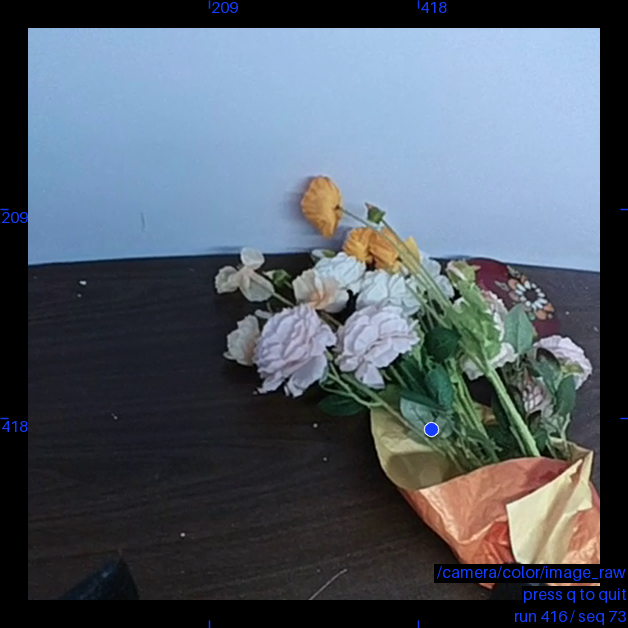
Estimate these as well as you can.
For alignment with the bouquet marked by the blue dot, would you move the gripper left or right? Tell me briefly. Right!
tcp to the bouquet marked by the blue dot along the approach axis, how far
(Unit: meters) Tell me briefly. Approximately 0.236 metres.
